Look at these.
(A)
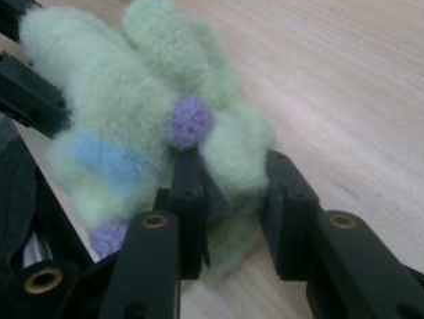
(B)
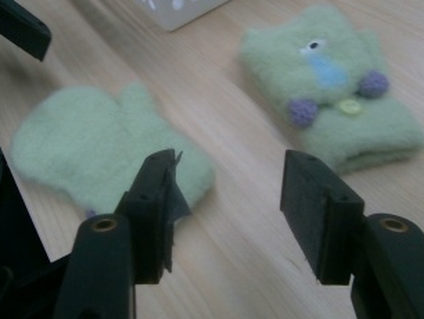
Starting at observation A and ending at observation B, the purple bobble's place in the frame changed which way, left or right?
Right
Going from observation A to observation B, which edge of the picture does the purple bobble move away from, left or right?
Left
